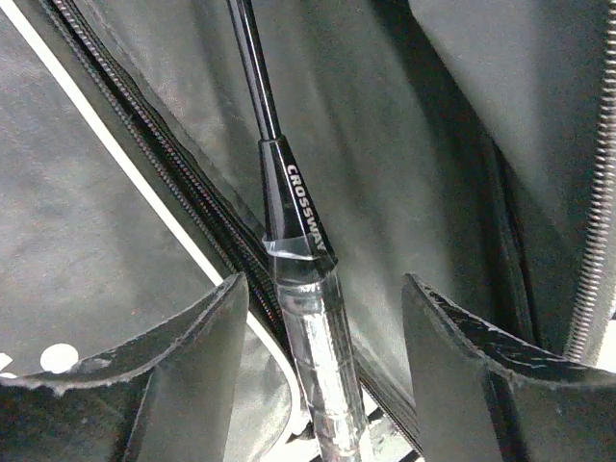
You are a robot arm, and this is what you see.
Input: the depth at the spot at pixel 299,303? Answer in a sentence.
Output: From where the picture was taken, the spot at pixel 299,303 is about 5.1 inches away.
Input: Estimate how far from the lens the spot at pixel 258,240 is. Answer in a sentence.
Output: Measured from the camera, the spot at pixel 258,240 is 6.9 inches away.
Input: What's the z-distance of the spot at pixel 235,48 from the camera? Answer in a sentence.
Output: From the lens, the spot at pixel 235,48 is about 6.2 inches away.
Input: What is the range offset of the spot at pixel 297,82 behind the spot at pixel 577,352? Answer in a sentence.
Output: From the viewpoint, the spot at pixel 297,82 is farther than the spot at pixel 577,352 by approximately 1.9 inches.
Input: Which is nearer to us in this shot, the spot at pixel 134,173 or the spot at pixel 337,126? Answer in a sentence.
Output: Of the spot at pixel 134,173 and the spot at pixel 337,126, the one in front from the camera's view is the spot at pixel 134,173.
Input: Please determine how far apart the spot at pixel 337,126 and the spot at pixel 235,48 are. Answer in a sentence.
Output: The actual distance between the spot at pixel 337,126 and the spot at pixel 235,48 is close to 2.0 inches.
